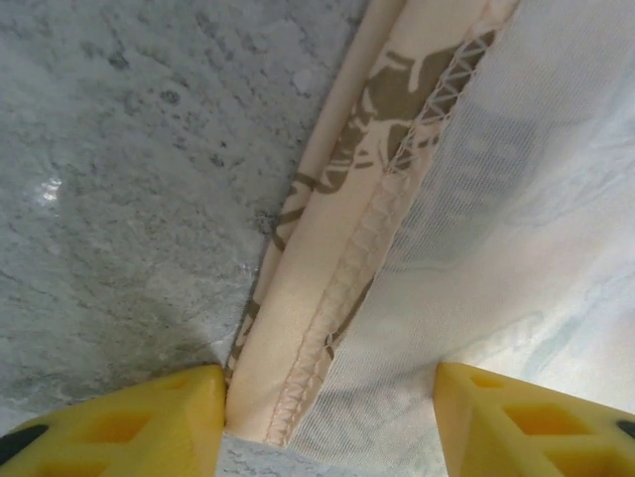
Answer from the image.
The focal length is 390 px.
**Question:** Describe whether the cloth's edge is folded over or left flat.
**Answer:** The cloth's edge is folded over, with zigzag stitching along it.

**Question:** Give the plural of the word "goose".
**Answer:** Geese

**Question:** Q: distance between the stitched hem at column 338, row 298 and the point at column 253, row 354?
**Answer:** About 2.3 cm apart.

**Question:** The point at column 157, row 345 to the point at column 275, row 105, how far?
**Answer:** Approximately 5.6 cm.

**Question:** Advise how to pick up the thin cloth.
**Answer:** Pinch it gently near its edge and lift slowly so the thin material doesn't snag or stretch.

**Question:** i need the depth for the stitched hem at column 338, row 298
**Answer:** Somewhere near 8.3 cm.

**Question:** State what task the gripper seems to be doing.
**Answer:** It seems to be reaching to grasp a piece of cloth lying on a grey surface, perhaps to move or fold it.

